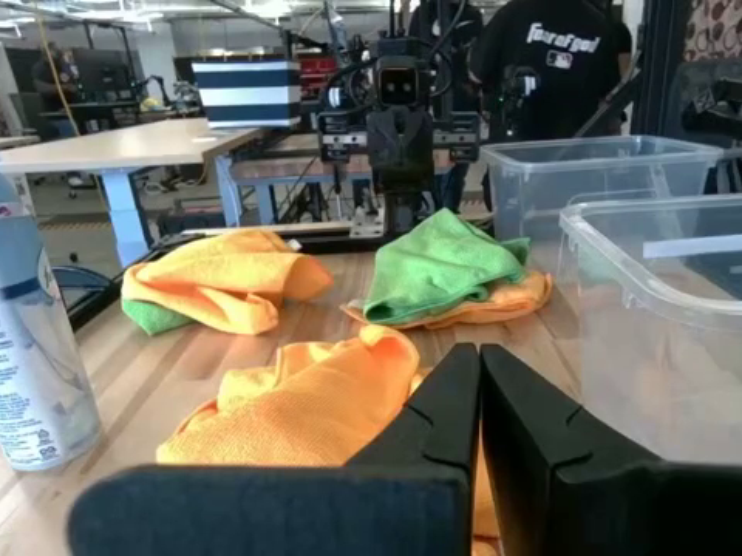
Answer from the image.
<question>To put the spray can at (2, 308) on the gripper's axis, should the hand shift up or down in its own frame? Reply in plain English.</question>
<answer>To aim directly at the spray can at (2, 308), the end effector must shift, in its own frame, down.</answer>
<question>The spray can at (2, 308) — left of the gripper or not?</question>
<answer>Yes</answer>
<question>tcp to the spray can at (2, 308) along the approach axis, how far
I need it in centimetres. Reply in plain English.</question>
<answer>The remaining forward travel before the fingers are even with the spray can at (2, 308) is 17.9 centimetres.</answer>
